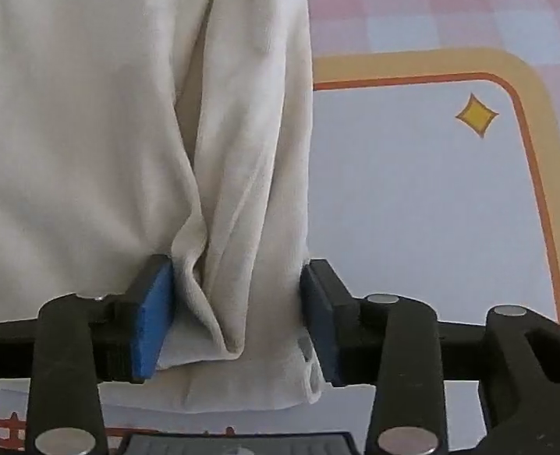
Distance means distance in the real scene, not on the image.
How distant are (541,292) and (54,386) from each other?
148 millimetres

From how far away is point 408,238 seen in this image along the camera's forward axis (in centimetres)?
17.9

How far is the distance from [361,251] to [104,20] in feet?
0.366

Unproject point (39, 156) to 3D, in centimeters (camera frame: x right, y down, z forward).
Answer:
(-7.1, -2.0, 16.1)

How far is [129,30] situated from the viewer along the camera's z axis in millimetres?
172

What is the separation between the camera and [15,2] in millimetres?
201

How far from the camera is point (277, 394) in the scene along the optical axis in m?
0.142

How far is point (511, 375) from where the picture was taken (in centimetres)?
7.1

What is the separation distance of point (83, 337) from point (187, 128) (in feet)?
0.291

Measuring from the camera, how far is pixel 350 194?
0.610ft

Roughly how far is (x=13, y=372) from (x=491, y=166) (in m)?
0.157

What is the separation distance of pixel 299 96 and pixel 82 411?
124mm

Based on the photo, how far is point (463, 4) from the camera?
21.0 centimetres

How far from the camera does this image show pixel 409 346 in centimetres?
8.2

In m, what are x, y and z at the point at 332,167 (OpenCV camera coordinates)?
(0.017, -0.020, 0.190)

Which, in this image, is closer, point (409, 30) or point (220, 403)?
point (220, 403)

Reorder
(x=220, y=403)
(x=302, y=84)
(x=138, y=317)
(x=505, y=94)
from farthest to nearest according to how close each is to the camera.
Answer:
(x=505, y=94)
(x=302, y=84)
(x=220, y=403)
(x=138, y=317)

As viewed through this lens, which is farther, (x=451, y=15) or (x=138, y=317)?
(x=451, y=15)

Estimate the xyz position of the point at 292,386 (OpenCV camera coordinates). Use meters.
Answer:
(0.004, 0.040, 0.141)

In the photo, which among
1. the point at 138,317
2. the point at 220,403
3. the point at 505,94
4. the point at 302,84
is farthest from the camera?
the point at 505,94

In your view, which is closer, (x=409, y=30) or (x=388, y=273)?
(x=388, y=273)

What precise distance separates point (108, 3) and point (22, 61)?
3.6 centimetres

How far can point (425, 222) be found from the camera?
0.590ft
